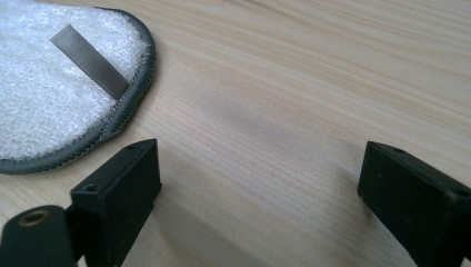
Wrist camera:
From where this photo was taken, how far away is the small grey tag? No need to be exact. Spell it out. Four inches.
